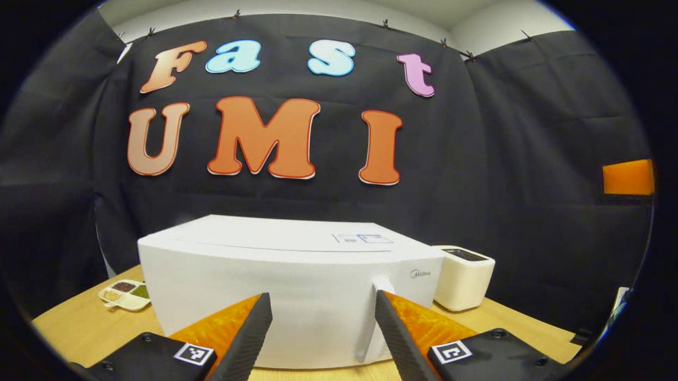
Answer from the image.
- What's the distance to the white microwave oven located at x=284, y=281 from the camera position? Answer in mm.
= 218
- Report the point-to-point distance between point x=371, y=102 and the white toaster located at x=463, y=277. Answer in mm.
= 715
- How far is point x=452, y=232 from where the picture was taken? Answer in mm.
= 843
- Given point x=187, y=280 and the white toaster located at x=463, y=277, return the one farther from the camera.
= white toaster located at x=463, y=277
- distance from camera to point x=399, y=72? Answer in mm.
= 811
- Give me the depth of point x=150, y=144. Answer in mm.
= 591
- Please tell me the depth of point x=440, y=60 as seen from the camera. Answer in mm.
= 868
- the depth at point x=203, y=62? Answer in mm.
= 643
